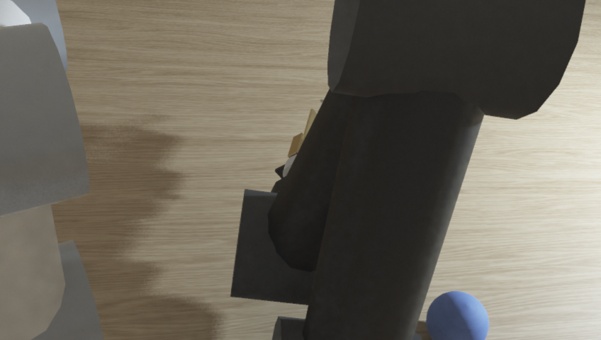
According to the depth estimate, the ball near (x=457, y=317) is 60 cm from the camera.
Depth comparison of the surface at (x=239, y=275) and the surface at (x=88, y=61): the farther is the surface at (x=88, y=61).
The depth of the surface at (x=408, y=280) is 38 cm.
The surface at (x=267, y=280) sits 53 cm from the camera.
